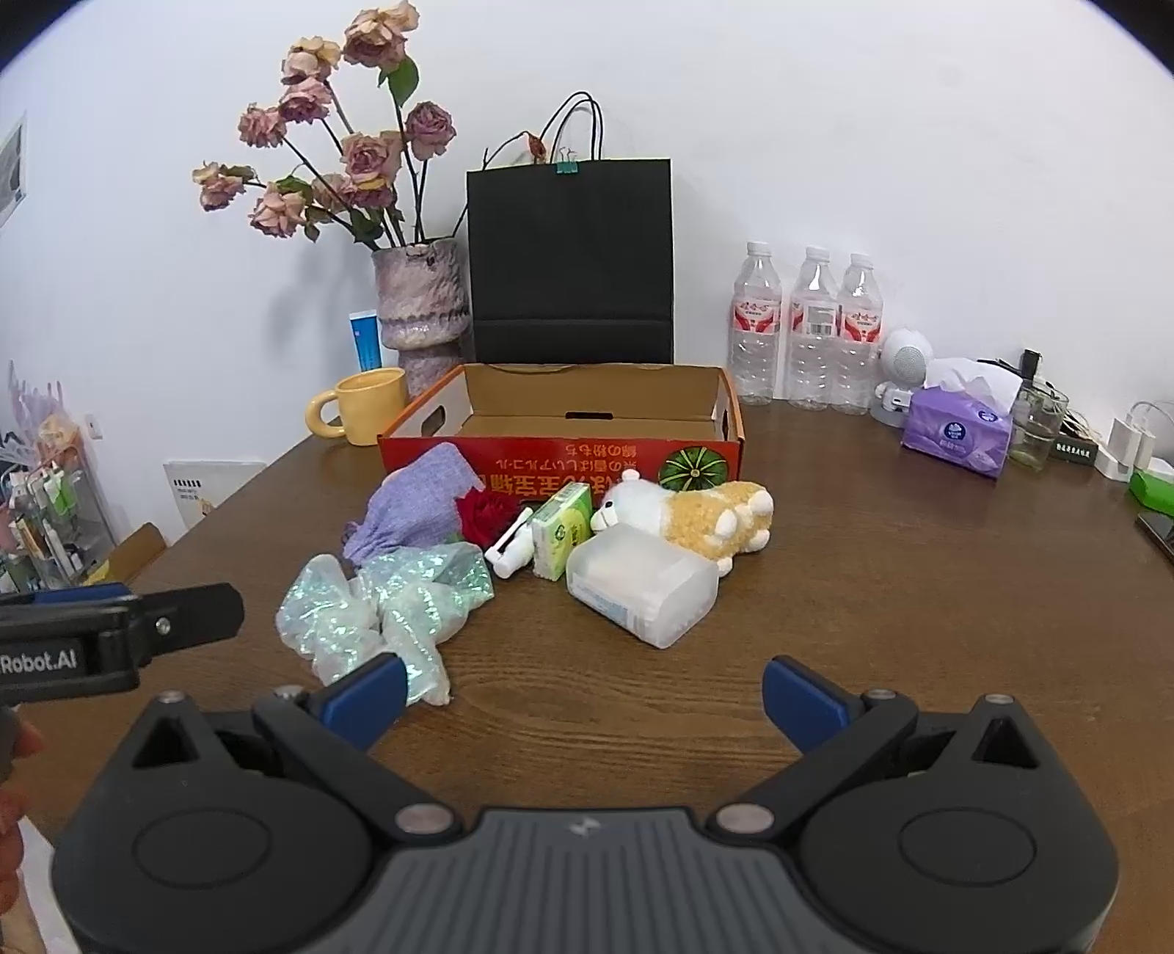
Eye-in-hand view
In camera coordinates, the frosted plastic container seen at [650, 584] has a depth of 33.6 cm.
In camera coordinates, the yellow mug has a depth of 62.6 cm.
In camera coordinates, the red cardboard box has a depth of 67.7 cm.
